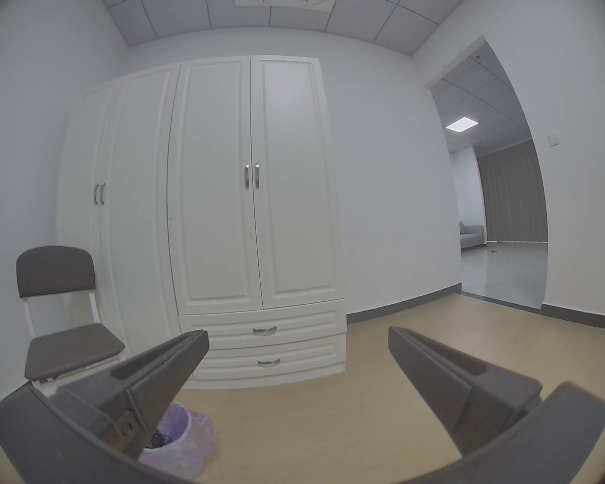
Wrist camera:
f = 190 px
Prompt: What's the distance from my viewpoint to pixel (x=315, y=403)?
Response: 74.7 cm

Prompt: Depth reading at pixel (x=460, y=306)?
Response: 149.5 cm

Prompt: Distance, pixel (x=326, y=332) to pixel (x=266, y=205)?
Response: 67.2 cm

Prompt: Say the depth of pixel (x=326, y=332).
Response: 91.4 cm

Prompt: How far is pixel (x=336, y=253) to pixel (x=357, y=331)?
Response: 86.3 cm

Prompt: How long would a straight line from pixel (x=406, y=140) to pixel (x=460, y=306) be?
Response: 166.9 cm

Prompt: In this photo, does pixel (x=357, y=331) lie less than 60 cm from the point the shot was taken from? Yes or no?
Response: no

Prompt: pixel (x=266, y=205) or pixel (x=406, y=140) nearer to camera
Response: pixel (x=266, y=205)

